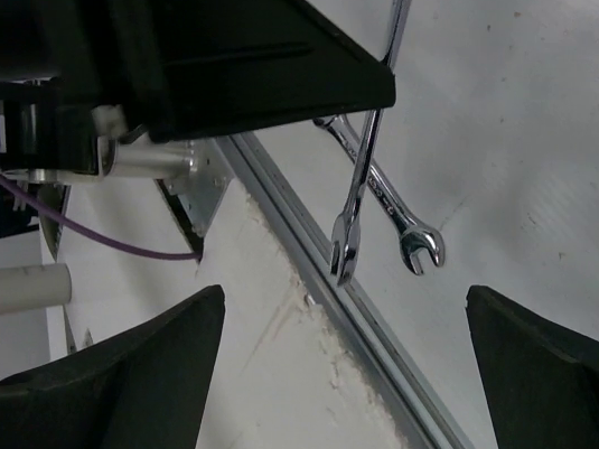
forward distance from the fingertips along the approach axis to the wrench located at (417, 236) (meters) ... 0.092
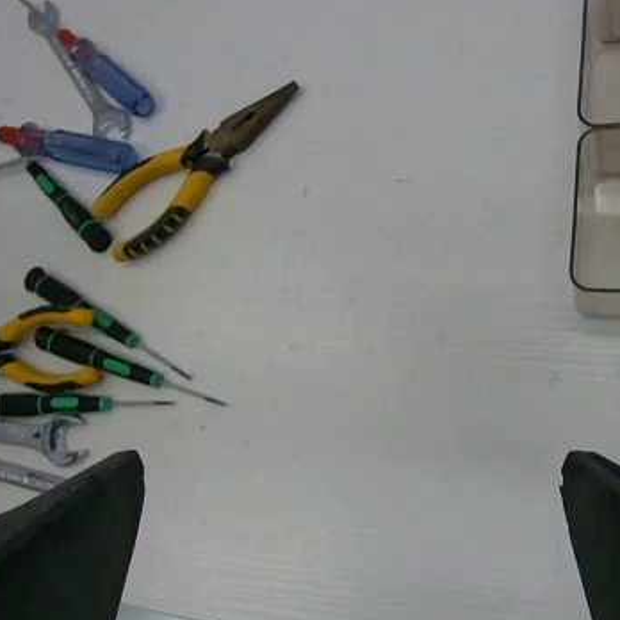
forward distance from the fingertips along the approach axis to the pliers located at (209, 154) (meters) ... 0.314
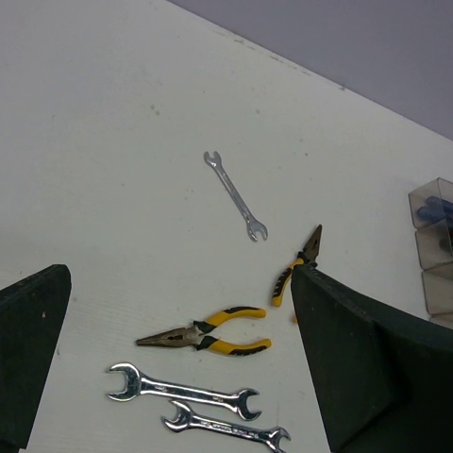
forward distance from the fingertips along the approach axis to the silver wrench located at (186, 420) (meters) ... 0.009
